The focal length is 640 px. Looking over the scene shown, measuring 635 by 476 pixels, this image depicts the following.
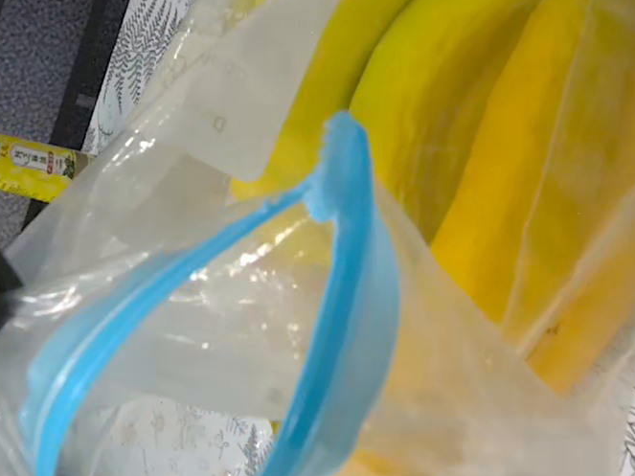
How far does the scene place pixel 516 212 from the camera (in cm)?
16.5

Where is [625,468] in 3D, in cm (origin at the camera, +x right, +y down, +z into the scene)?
(9.4, 6.5, 20.7)

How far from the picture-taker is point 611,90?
173mm

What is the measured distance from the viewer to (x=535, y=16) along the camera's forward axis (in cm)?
17.9

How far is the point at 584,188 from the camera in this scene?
0.171 m

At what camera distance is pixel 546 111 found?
0.166 m

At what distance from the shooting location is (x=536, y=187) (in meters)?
0.165

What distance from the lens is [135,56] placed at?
52.1 centimetres

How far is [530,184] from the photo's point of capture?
16.5 cm

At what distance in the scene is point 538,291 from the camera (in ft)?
0.550
